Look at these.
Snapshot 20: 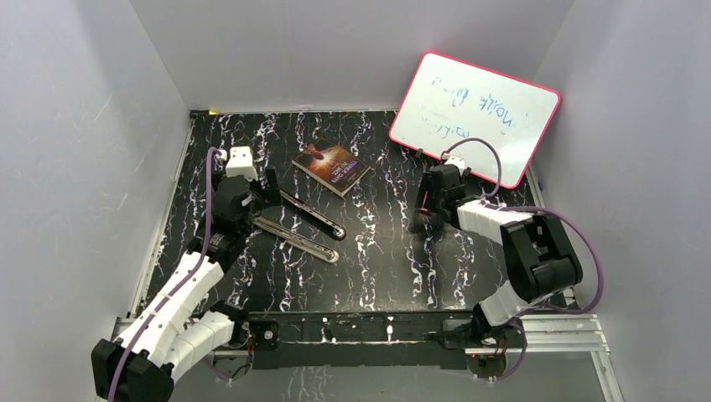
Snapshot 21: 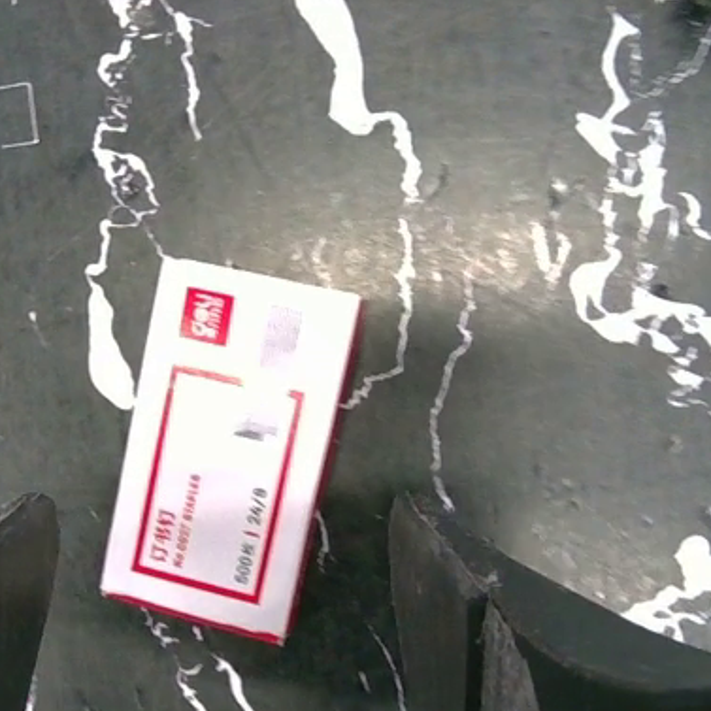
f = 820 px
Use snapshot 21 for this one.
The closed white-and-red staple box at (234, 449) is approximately 4.0 centimetres in width.
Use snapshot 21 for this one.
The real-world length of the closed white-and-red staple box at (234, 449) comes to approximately 7.0 centimetres.
